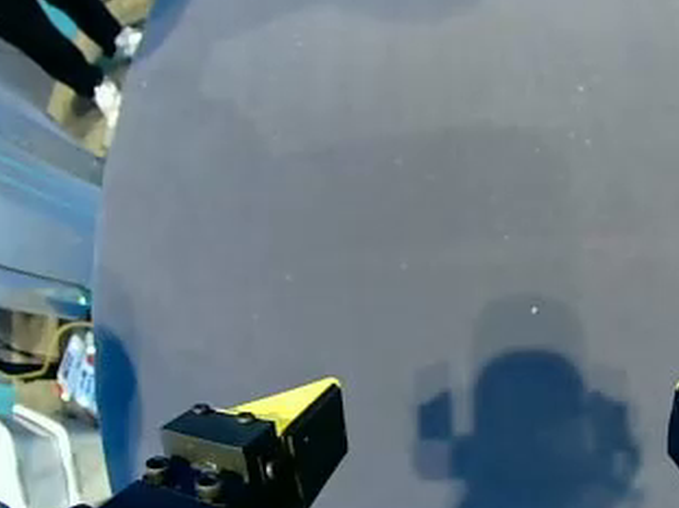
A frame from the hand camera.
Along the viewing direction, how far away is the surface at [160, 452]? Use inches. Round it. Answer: 14 inches
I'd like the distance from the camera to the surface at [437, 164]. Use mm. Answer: 297 millimeters
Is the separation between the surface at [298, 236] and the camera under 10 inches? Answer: no
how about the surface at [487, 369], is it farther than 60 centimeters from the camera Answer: no
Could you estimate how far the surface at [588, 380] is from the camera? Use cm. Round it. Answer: 24 centimeters
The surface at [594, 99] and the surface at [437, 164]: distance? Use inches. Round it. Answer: 5 inches
